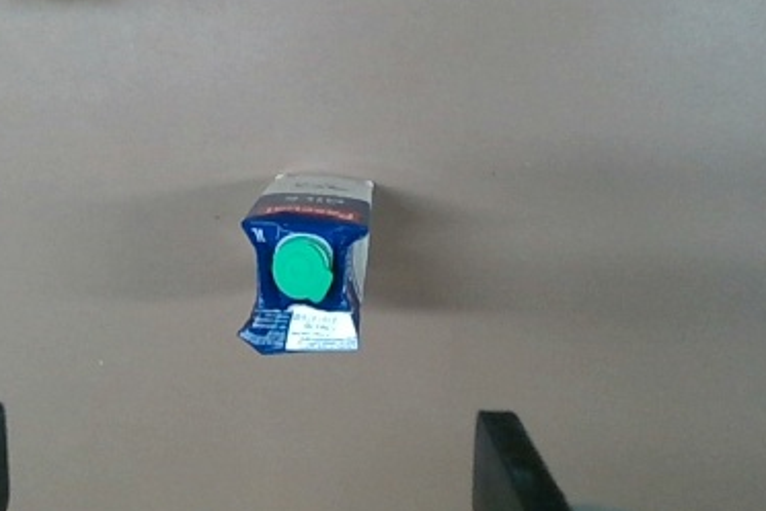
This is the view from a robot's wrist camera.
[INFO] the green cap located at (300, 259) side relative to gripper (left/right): Right
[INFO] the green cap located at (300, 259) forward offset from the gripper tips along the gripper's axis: 26 centimeters
